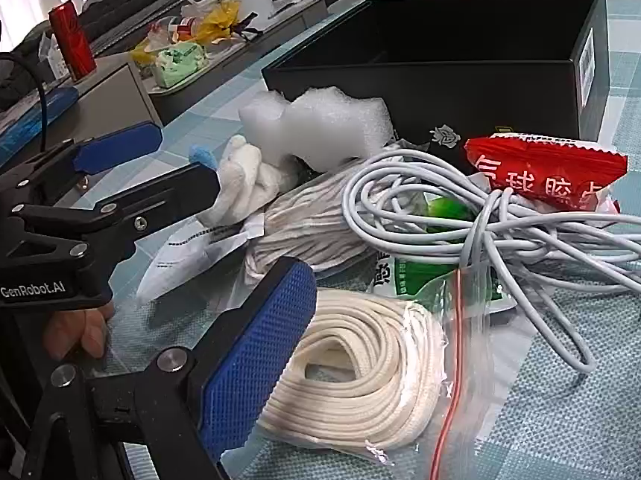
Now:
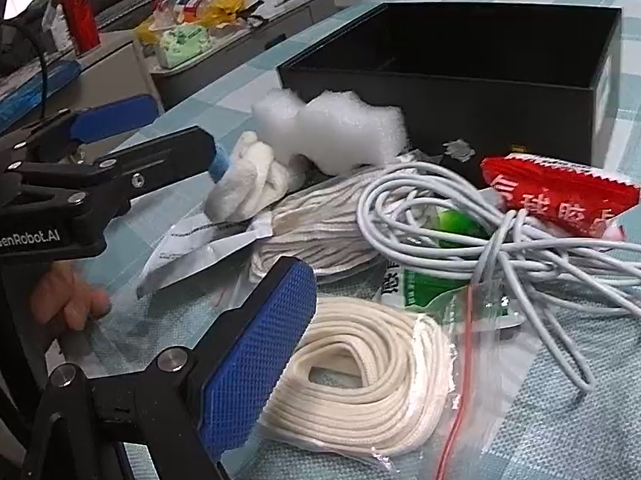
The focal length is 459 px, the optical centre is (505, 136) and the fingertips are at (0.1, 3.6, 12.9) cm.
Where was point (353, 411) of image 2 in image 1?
[347, 405]
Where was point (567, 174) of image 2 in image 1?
[551, 148]
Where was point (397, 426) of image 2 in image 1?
[390, 417]
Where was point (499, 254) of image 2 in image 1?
[484, 235]
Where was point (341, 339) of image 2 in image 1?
[333, 332]
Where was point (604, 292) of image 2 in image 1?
[599, 269]
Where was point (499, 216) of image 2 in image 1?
[484, 197]
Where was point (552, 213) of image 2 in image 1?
[538, 189]
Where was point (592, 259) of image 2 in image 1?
[582, 234]
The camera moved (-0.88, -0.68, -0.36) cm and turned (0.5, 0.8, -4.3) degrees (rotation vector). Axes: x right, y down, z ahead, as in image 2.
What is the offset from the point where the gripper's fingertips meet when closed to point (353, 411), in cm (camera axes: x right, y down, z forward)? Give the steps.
In image 1: (347, 405)
Lens distortion: too large to triangulate
Depth ~ 11.6 cm
Right of the camera ~ -4.6 cm
Down from the camera ~ 8.4 cm
Offset = (right, down, depth) - fingertips = (-4.6, 8.4, 11.6) - (0.1, 3.6, 12.9) = (-4.7, 4.8, -1.3) cm
Between the fingers? no
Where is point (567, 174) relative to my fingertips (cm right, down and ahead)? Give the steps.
In image 1: (551, 148)
Lens distortion: small
With the camera's turn undone = (551, 148) rotated by (-0.5, -0.8, 4.3) degrees = (543, 155)
Shift in x = 543 - 567 = -24 px
Pixels from centre = 543 - 505 = 38 px
Depth = (focal length * move right - pixels from centre * move ahead) / shift = (459 * (-0.88) - 38 * (-0.36)) / (-24) = (-403.92 - (-13.68)) / (-24) = -390.24 / (-24) = 16.3 cm
Right of the camera = (x - centre x) * depth / focal length = (567 - 505) * 16.3 / 459 = 2.2 cm
Down from the camera = (y - centre y) * depth / focal length = (174 - 136) * 16.3 / 459 = 1.3 cm
Offset = (right, down, depth) - fingertips = (2.2, 1.3, 16.3) - (0.1, 3.6, 12.9) = (2.1, -2.3, 3.4) cm
Between the fingers? no
